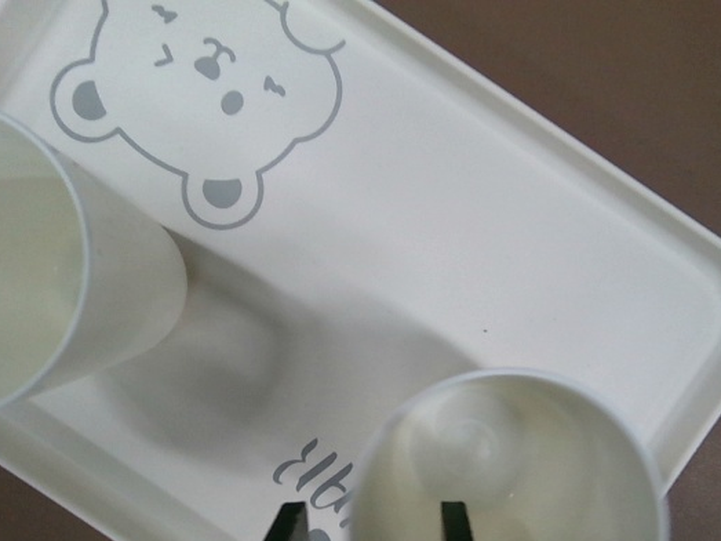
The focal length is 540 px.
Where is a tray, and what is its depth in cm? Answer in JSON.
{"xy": [390, 231], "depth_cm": 21.0}
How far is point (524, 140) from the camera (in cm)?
20.9
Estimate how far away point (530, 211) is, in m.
0.209
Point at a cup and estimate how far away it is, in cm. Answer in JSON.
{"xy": [549, 469], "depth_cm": 19.6}
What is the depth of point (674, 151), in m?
0.211
